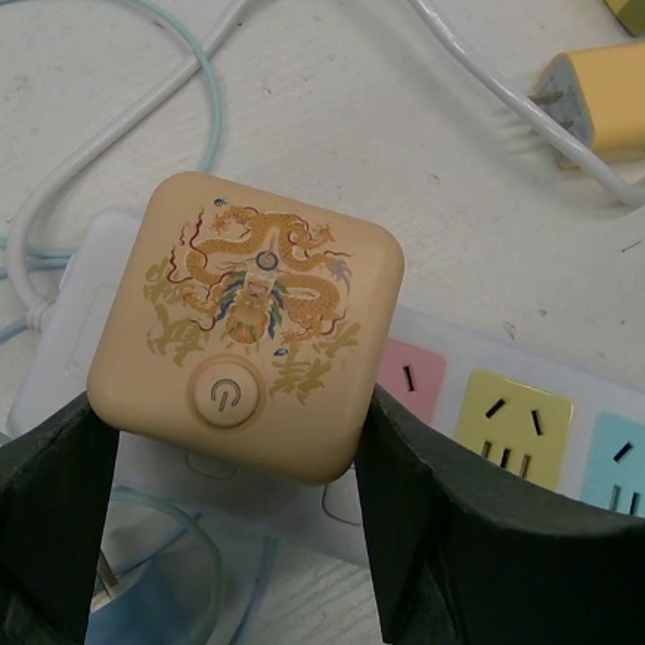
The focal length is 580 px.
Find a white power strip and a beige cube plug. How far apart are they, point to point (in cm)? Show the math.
White power strip: at (636, 453), depth ~ 17.3 cm
Beige cube plug: at (239, 350), depth ~ 11.1 cm
Offset in the image plane ~ 12.3 cm
Depth offset = 17.3 - 11.1 = 6.2 cm
Straight-line distance = sqrt(offset in the image plane**2 + depth offset**2) = sqrt(12.3**2 + 6.2**2) = 13.8 cm
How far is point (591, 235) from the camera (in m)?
0.23
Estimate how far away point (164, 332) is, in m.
0.11
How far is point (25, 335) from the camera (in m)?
0.20
